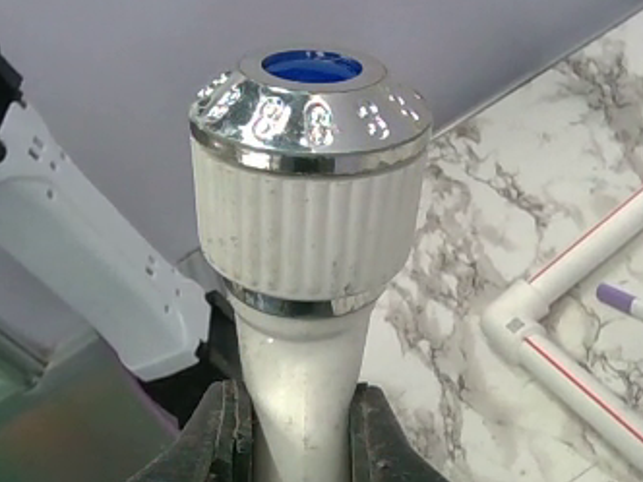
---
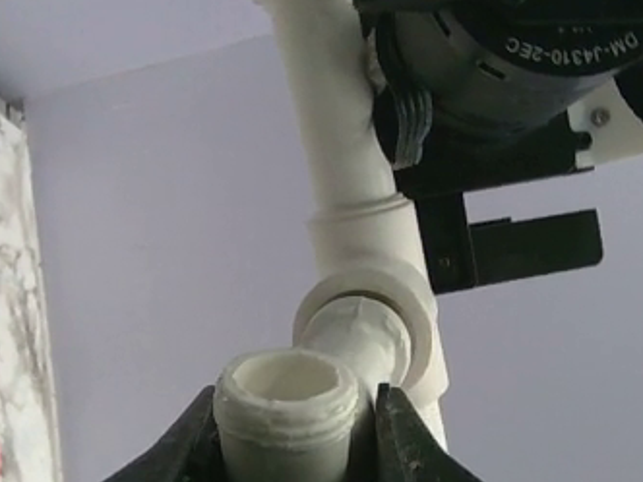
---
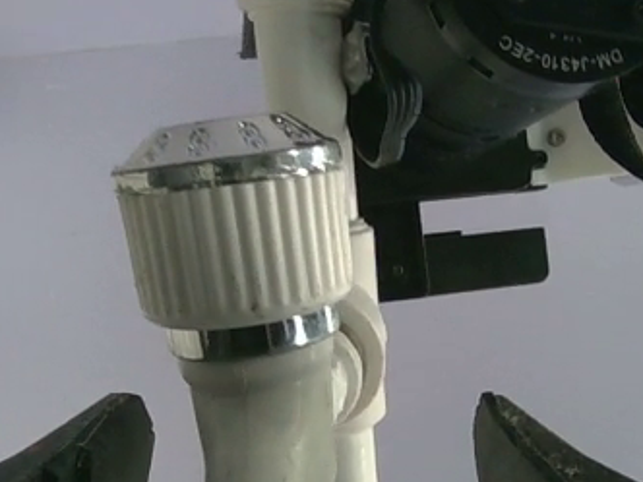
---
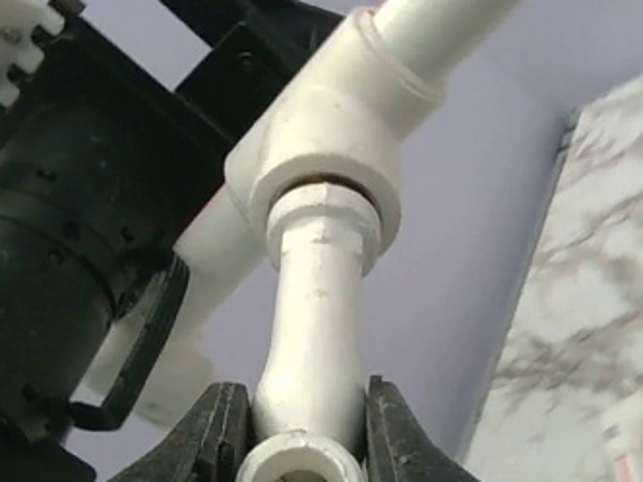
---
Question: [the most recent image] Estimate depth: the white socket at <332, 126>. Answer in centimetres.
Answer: About 17.8 centimetres from the camera.

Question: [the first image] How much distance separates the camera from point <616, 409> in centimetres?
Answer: Its depth is about 46.5 centimetres.

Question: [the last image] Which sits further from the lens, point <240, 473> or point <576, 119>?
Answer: Farther: point <576, 119>

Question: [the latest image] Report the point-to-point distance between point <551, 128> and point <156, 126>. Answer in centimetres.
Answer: It's about 78.7 centimetres.

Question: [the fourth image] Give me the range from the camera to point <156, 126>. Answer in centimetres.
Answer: I'd estimate 23.6 centimetres.

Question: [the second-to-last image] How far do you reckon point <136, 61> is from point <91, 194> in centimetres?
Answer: approx 16.1 centimetres

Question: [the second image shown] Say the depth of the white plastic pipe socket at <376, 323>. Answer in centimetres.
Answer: Around 18.8 centimetres.

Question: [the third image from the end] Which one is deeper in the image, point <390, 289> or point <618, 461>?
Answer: Looks like point <618, 461>.

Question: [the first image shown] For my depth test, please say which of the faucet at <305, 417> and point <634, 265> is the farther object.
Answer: Point <634, 265>, by depth.

